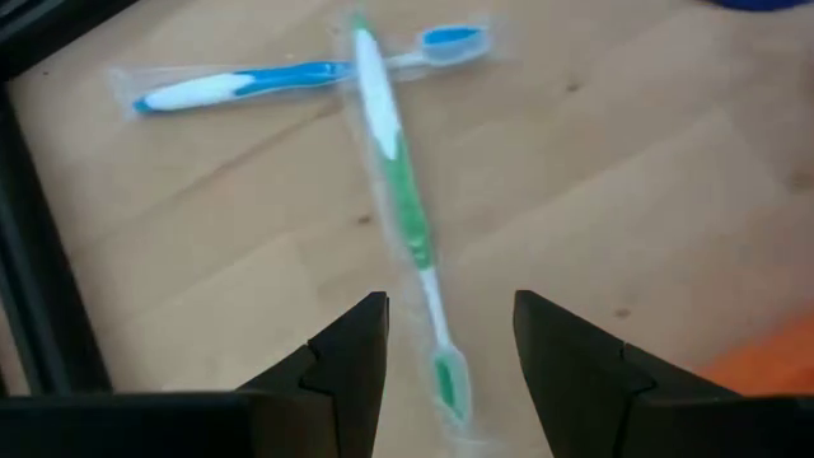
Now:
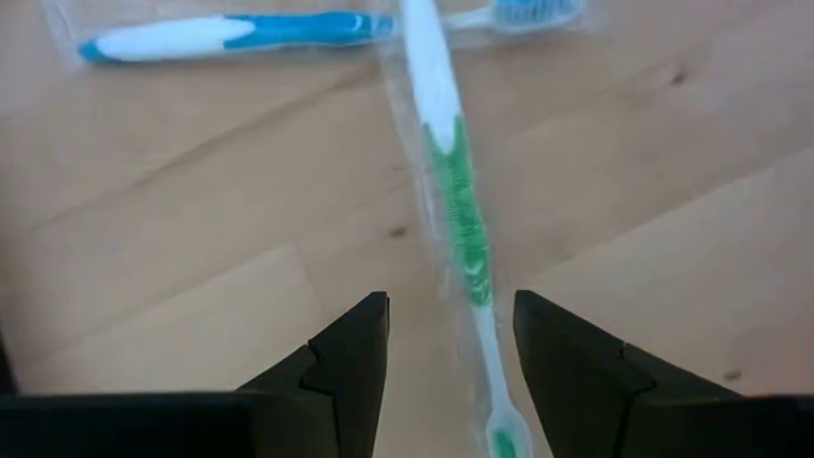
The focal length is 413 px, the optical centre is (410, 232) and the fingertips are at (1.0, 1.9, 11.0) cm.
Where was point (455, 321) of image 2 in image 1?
[403, 281]
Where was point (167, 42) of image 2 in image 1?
[194, 94]
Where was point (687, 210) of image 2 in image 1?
[581, 190]
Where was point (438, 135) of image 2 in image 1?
[385, 146]
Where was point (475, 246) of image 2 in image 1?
[416, 225]
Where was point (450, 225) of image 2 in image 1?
[397, 212]
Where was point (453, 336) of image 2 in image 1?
[404, 293]
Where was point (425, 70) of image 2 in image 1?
[374, 99]
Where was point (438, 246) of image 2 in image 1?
[388, 227]
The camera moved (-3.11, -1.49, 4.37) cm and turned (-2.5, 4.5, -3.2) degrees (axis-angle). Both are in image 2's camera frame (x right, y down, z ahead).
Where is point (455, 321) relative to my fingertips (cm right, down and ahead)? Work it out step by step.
Match in image 1: (403, 281)
Lens distortion: small
Corrected for the turn = (403, 281) rotated by (2.5, -4.5, 3.2) degrees = (368, 262)
Disparity in x = 368 - 455 = -87 px
Pixels from centre = 368 - 410 = -42 px
Depth = (focal length * move right - pixels from centre * move ahead) / disparity = (413 * (-3.11) - (-42) * 4.37) / (-87) = (-1284.43 - (-183.54)) / (-87) = -1100.89 / (-87) = 12.7 cm
Right of the camera = (x - centre x) * depth / focal length = (455 - 410) * 12.7 / 413 = 1.4 cm
Down from the camera = (y - centre y) * depth / focal length = (321 - 232) * 12.7 / 413 = 2.7 cm
Offset = (right, down, depth) - fingertips = (1.4, 2.7, 12.7) - (1.0, 1.9, 11.0) = (0.4, 0.8, 1.7) cm
Would the fingertips close on that exact spot? maybe
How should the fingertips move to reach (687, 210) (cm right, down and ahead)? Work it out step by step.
Match in image 1: (581, 190)
Lens distortion: small
Corrected for the turn = (581, 190) rotated by (2.5, -4.5, 3.2) degrees = (547, 182)
Disparity in x = 547 - 687 = -140 px
Pixels from centre = 547 - 410 = 137 px
Depth = (focal length * move right - pixels from centre * move ahead) / disparity = (413 * (-3.11) - 137 * 4.37) / (-140) = (-1284.43 - 598.69) / (-140) = -1883.12 / (-140) = 13.5 cm
Right of the camera = (x - centre x) * depth / focal length = (687 - 410) * 13.5 / 413 = 9.1 cm
Down from the camera = (y - centre y) * depth / focal length = (210 - 232) * 13.5 / 413 = -0.7 cm
Offset = (right, down, depth) - fingertips = (9.1, -0.7, 13.5) - (1.0, 1.9, 11.0) = (8.1, -2.6, 2.5) cm
Would the fingertips close on that exact spot? no
